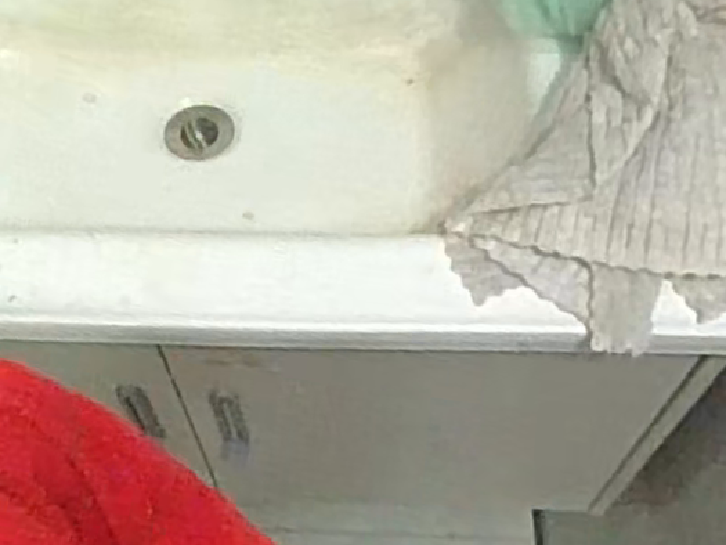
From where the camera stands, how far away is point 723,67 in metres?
0.578

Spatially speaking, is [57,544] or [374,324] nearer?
[57,544]

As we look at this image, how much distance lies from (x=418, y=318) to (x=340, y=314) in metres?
0.049

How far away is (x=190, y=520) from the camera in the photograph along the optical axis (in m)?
0.368

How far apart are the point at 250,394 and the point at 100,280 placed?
2.333 feet

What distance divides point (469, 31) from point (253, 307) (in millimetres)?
316

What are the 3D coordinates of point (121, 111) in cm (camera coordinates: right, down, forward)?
(-22.0, -14.6, 83.2)

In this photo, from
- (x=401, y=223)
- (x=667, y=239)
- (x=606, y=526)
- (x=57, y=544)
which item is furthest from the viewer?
(x=606, y=526)

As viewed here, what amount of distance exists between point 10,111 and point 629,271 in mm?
530

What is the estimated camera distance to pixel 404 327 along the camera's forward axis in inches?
23.65

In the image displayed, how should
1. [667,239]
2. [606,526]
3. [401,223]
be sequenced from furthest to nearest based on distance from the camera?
[606,526]
[401,223]
[667,239]

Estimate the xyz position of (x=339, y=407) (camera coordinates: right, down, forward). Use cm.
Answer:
(-3.5, 18.2, 132.6)

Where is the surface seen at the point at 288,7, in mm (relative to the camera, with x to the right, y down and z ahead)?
(-65, -229, 797)

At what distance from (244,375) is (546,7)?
0.766 m

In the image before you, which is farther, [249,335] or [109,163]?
[109,163]

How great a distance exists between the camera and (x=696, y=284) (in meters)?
0.597

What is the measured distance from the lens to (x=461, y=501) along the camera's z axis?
1324 mm

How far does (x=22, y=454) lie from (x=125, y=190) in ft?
1.824

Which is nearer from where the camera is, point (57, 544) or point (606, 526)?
point (57, 544)

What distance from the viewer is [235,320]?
1.994 feet

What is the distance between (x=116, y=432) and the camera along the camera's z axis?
31.8 cm

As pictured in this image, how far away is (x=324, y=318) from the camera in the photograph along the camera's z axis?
610 millimetres

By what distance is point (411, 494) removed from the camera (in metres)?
1.333
